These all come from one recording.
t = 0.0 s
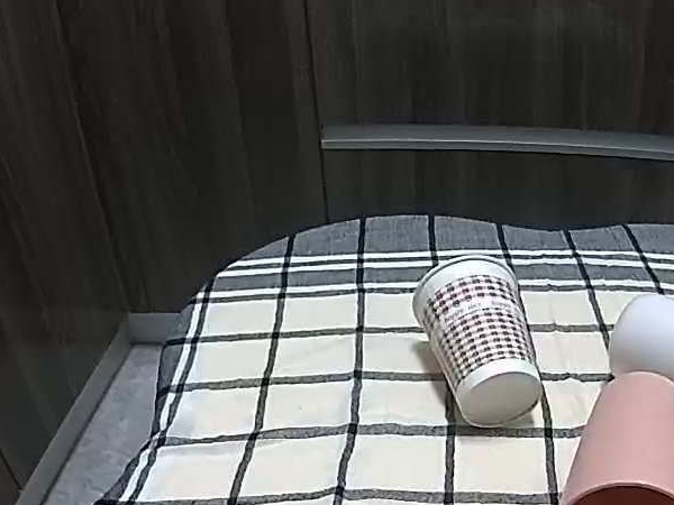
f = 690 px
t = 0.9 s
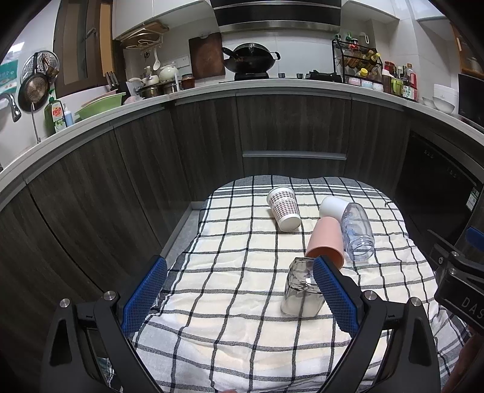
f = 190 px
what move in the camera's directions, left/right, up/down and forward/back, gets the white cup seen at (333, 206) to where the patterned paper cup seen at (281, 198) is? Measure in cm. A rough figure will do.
left 12 cm, up 2 cm and forward 4 cm
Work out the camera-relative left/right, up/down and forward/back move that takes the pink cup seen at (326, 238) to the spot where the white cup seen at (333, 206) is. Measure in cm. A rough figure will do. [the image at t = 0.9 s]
right 6 cm, up 5 cm and forward 9 cm
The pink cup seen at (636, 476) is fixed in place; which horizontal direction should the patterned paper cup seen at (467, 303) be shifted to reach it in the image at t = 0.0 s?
right
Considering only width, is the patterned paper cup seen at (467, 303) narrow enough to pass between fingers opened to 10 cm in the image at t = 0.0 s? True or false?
true
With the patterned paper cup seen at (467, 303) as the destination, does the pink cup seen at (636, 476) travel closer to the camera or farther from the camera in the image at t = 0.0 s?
farther
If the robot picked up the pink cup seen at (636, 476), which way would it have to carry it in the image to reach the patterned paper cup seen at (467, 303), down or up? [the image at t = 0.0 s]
up
